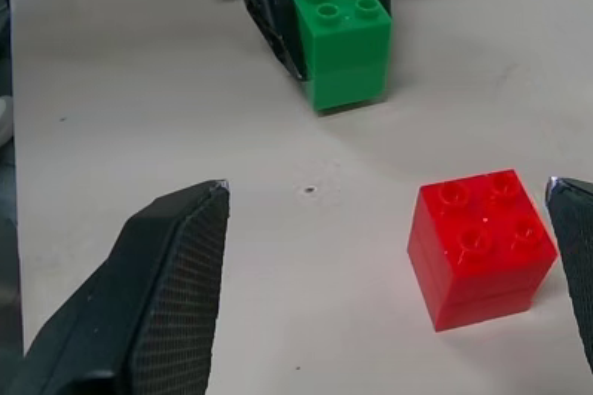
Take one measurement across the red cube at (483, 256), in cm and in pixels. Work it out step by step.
Physical span ≈ 4.4 cm
Edges: (464, 177), (498, 317)
Span in pixels = √((498 - 464)² + (317 - 177)²) = 144 px
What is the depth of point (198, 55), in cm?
25.7
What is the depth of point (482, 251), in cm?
15.7
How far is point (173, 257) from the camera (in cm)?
7.2
